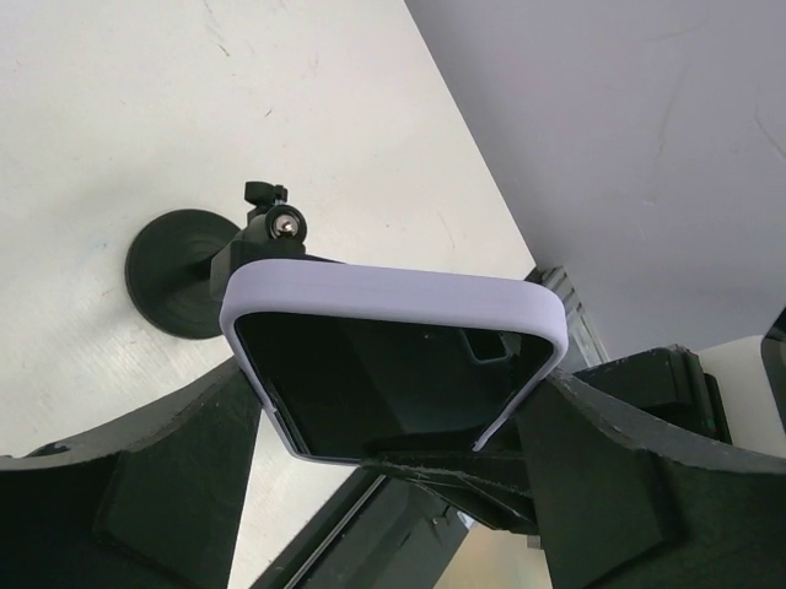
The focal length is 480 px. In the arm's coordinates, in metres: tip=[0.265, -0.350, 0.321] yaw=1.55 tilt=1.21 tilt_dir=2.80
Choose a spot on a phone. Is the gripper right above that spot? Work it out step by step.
Phone: pixel (393, 381)
Going straight down, the gripper lands at: (148, 386)
Error right in the picture ≈ -0.014 m (measured in the arm's xy plane; from this camera angle, the point appears right of the landing spot)
Error up in the picture ≈ -0.008 m
Picture right, in the arm's axes = (cos(yaw), sin(yaw)) = (cos(1.55), sin(1.55)) = (0.021, 1.000)
Picture up, in the arm's axes = (-sin(yaw), cos(yaw)) = (-1.000, 0.021)
Move = error right · picture right + error up · picture up = -0.014 · (0.021, 1.000) + (-0.008) · (-1.000, 0.021) = (0.008, -0.014) m
Target = tip + move = (0.265, -0.350) + (0.008, -0.014) = (0.273, -0.364) m
Distance to move = √(0.008² + (-0.014)²) = 0.016 m
Lined up (within 0.02 m)? 0.016 < 0.02, so yes
